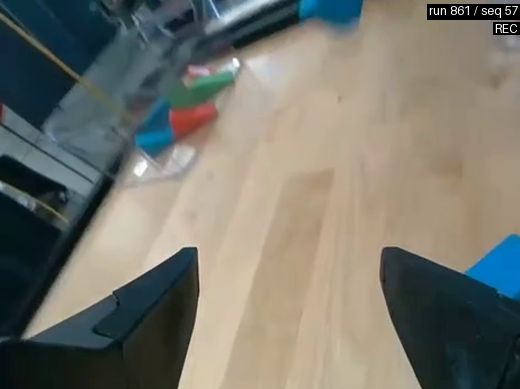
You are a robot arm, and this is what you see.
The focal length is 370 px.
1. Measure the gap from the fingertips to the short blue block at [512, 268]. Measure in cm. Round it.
about 13 cm
